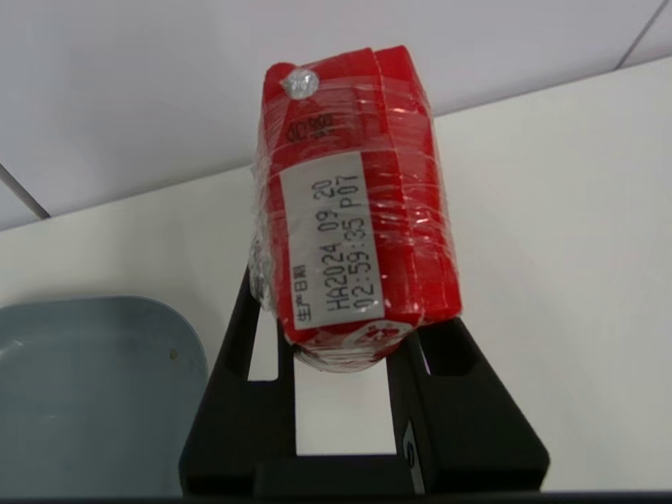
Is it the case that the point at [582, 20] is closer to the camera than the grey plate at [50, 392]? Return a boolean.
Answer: False
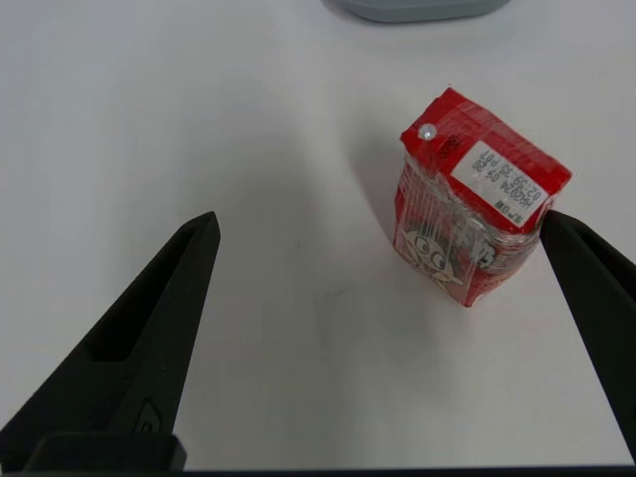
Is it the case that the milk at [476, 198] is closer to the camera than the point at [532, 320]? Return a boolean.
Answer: True
